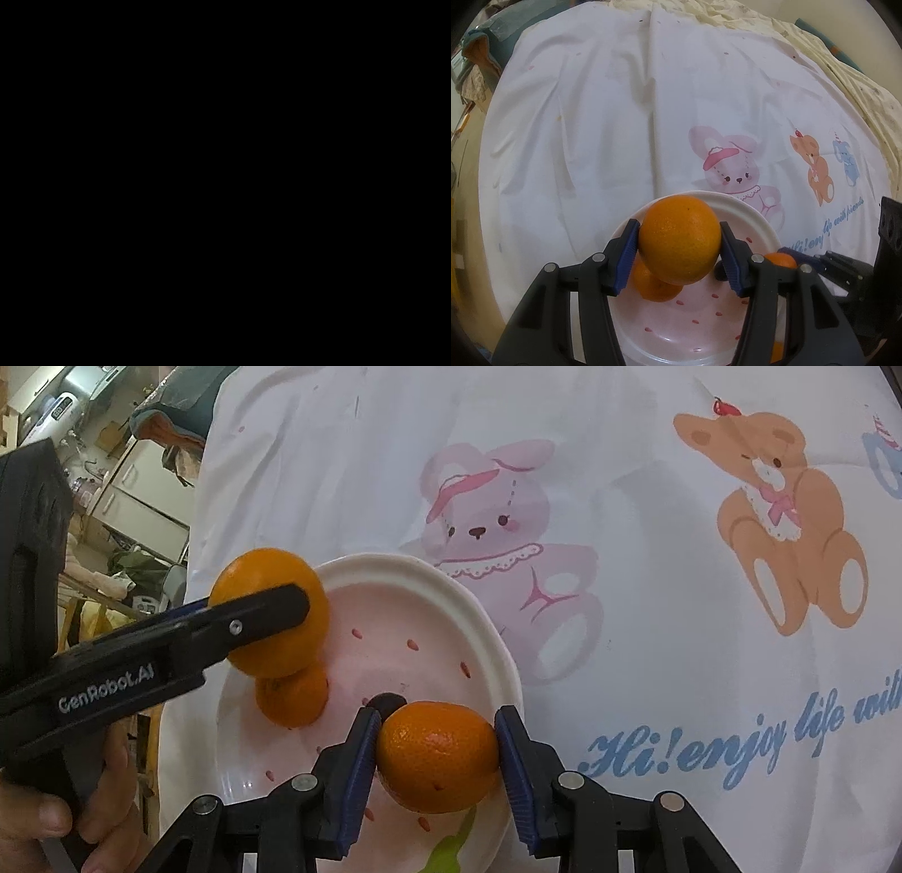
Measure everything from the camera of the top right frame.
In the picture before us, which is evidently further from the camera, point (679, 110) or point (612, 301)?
point (679, 110)

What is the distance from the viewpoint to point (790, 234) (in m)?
0.183

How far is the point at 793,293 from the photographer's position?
5.4 centimetres

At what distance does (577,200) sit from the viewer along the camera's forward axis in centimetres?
15.1

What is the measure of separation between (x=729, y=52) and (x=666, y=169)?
344mm

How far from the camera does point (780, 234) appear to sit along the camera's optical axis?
183 millimetres

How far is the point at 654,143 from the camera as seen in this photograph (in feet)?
0.616

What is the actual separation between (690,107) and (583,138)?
0.484ft

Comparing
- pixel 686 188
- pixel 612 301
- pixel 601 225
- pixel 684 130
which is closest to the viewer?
pixel 612 301

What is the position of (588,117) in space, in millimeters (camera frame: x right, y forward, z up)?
(-111, 186, 80)

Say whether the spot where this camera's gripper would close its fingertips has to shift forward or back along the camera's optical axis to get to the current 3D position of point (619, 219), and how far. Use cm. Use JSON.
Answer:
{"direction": "forward", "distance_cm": 2.8}

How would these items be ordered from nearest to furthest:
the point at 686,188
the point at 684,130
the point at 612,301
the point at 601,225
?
the point at 612,301, the point at 601,225, the point at 686,188, the point at 684,130

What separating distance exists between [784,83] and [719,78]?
18.4 cm

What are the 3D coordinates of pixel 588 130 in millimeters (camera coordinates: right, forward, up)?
(-105, 180, 58)

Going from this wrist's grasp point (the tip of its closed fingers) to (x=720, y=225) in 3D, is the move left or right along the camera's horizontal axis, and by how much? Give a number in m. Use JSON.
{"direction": "right", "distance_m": 0.029}

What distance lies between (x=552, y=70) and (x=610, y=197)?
240 millimetres

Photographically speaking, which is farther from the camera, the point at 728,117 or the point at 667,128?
the point at 728,117

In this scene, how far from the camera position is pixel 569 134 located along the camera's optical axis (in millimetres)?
172

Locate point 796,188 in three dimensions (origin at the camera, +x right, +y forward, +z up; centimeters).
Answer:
(16.6, 20.2, -1.1)

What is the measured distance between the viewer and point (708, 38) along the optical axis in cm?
32.7

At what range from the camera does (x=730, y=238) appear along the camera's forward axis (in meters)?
0.095

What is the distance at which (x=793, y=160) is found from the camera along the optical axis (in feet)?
0.714

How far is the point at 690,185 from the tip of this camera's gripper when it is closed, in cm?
6.9

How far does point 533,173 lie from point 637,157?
124 mm

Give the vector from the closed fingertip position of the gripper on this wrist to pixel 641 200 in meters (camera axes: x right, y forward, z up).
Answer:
(-0.036, 0.039, 0.016)

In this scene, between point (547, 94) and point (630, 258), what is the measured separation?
24.7 centimetres

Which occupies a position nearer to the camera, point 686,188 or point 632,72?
point 686,188
